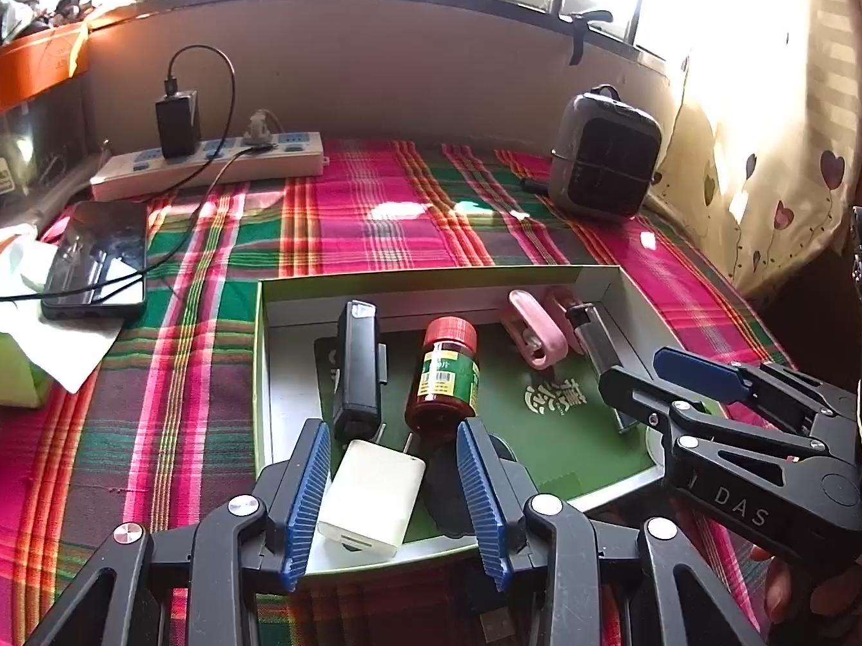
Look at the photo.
**Question:** If a laser pointer held at the white power strip put its dot on the pink clip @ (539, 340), in which direction across the image was it shining, right or left?
**Answer:** right

**Question:** Suppose this picture is shown in an ordinary, unmirrored preview. Does the pink clip appear on the right or left side of the phone?
**Answer:** right

**Question:** Which way should the camera turn, left or right, for the phone to leave the frame before whatever is at the centre of the current view does?
**Answer:** right

**Question:** Going from the bottom of the image toward the top, which do you get to later: the pink clip or the white power strip?
**Answer:** the white power strip

